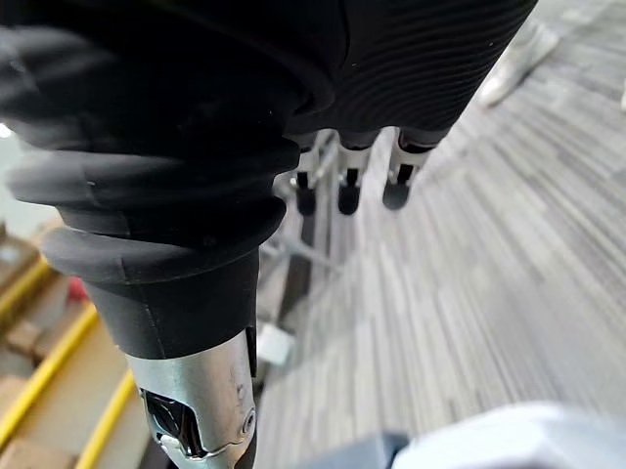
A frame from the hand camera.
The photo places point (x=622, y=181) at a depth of 57.7 cm.
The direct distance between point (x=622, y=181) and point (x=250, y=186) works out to 83.5 cm.
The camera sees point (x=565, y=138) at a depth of 73.4 cm.
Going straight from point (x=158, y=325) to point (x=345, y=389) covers 105.3 cm.
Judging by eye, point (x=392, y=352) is 89.6 cm from the camera.
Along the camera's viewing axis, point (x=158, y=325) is 6.9 cm out.
